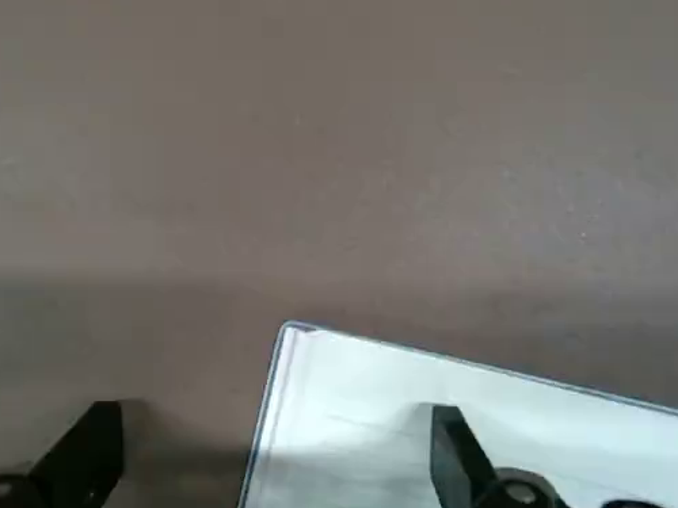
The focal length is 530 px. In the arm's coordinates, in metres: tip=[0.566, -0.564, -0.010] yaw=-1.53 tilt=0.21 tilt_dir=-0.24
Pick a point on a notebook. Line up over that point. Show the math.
Notebook: pixel (336, 487)
Going straight down, the gripper lands at: (279, 410)
Gap right in the picture ~ 0.015 m
Gap up in the picture ~ -0.018 m
Picture right, in the arm's axes = (cos(yaw), sin(yaw)) = (cos(-1.53), sin(-1.53)) = (0.041, -0.999)
Picture up, in the arm's axes = (-sin(yaw), cos(yaw)) = (0.999, 0.041)
Move = gap right * picture right + gap up * picture up = 0.015 * (0.041, -0.999) + (-0.018) * (0.999, 0.041) = (-0.017, -0.016) m
Target = tip + move = (0.566, -0.564) + (-0.017, -0.016) = (0.549, -0.580) m
Length of the move = sqrt((-0.017)**2 + (-0.016)**2) = 0.023 m
Lined up before the move (within 0.02 m)? 0.023 >= 0.02, so no
